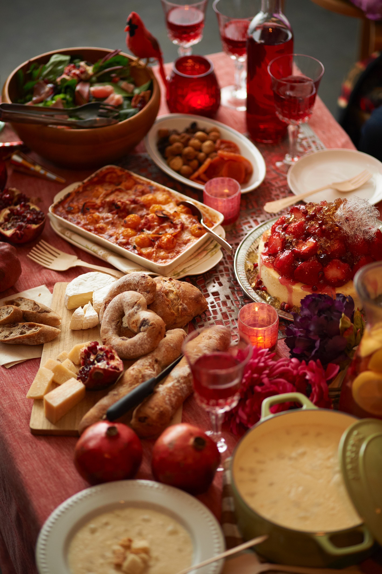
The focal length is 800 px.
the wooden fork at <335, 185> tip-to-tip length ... 0.21 m.
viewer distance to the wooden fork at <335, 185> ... 1.45 m.
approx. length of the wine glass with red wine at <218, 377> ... 0.18 m.
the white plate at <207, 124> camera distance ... 1.60 m.
